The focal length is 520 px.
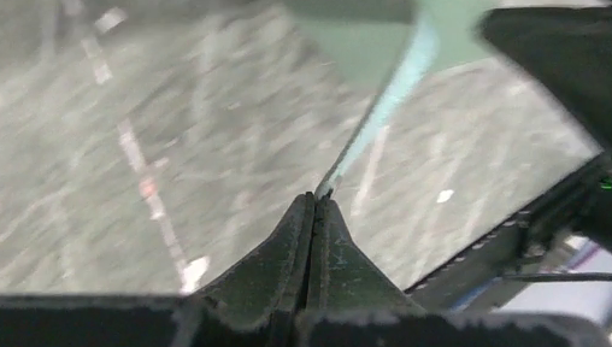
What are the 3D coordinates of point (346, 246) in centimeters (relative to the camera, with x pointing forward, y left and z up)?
(10.5, -0.8, -1.5)

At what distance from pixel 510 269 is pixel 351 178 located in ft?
0.847

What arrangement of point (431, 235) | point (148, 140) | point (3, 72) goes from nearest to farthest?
point (3, 72) < point (148, 140) < point (431, 235)

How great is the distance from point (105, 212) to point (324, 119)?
104 mm

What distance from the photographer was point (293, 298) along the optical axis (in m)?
0.081

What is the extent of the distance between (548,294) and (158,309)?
625 millimetres

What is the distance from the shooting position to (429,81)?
0.276 meters

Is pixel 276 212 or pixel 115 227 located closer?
pixel 115 227

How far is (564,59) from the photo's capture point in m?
0.157

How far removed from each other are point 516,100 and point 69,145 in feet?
0.888

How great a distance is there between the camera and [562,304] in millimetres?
632

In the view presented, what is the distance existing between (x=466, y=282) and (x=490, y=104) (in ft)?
0.587

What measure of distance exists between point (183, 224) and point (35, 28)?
103mm

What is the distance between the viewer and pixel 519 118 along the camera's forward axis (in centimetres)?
35.0

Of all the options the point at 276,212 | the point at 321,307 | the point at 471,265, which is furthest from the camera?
the point at 471,265

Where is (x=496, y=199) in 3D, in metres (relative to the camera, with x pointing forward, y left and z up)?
(0.393, -0.148, -0.020)

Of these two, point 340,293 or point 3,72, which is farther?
point 3,72

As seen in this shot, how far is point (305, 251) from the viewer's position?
0.103 m

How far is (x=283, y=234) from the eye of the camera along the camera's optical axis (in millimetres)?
113

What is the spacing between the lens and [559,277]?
1.487 ft

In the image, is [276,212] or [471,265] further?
[471,265]

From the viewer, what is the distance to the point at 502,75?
0.313m

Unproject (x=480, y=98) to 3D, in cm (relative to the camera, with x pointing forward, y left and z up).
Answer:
(31.2, -10.7, 4.6)
